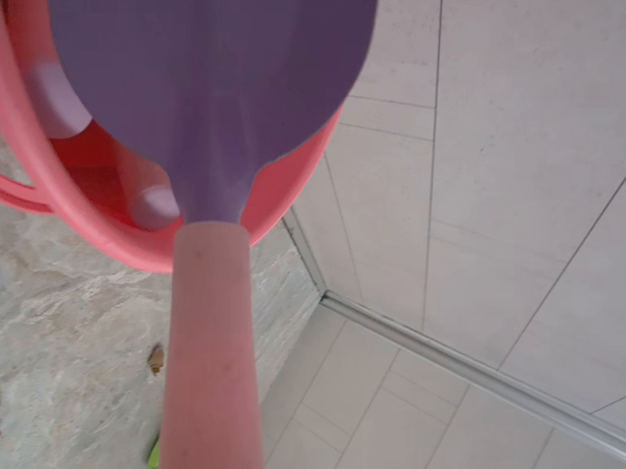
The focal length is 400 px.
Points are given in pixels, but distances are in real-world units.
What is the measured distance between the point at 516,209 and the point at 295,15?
369 mm

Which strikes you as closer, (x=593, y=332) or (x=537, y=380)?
(x=593, y=332)

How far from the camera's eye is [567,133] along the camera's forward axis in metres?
0.335

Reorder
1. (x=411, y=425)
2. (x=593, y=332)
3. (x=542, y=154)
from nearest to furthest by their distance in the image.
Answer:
(x=542, y=154) < (x=593, y=332) < (x=411, y=425)

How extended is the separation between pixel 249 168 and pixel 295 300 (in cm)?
65.4

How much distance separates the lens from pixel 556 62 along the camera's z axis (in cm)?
29.9

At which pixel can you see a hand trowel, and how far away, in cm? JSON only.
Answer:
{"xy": [210, 42], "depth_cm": 9.5}

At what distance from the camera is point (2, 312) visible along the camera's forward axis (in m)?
0.259

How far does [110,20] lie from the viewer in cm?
9.0

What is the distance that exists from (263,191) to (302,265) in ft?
1.624

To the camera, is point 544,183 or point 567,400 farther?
point 567,400

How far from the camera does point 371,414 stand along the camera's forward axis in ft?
2.608

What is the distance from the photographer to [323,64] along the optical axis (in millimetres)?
103

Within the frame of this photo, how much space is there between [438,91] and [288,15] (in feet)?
0.905

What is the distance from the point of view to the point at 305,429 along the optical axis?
0.799 metres

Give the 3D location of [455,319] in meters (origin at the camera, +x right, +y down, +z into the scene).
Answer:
(0.213, 0.132, 0.689)

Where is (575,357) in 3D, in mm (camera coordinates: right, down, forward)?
(326, 154, 596)

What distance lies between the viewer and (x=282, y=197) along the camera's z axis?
228mm
